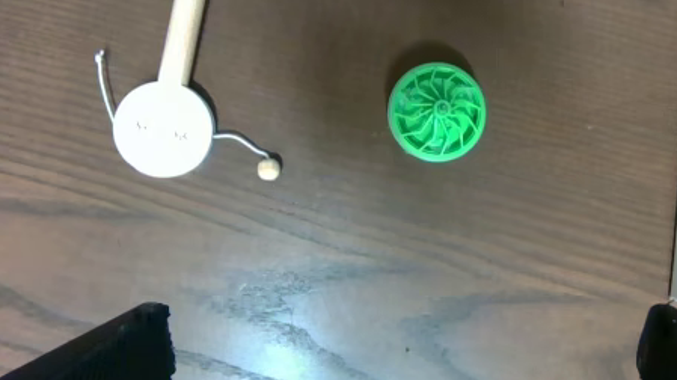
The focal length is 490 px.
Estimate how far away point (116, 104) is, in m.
0.264
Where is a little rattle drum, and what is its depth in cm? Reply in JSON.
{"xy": [165, 128], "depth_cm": 25.7}
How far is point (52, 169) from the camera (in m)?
0.260
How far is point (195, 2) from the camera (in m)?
0.259
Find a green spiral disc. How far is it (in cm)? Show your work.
Position in the image: (436, 101)
Endpoints: (436, 62), (436, 162)
Span in pixels = 162 − 62 = 100 px
Physical span ≈ 5.2 cm
Depth = focal length × physical span / span in pixels = 490 × 5.2 / 100 = 25.5 cm
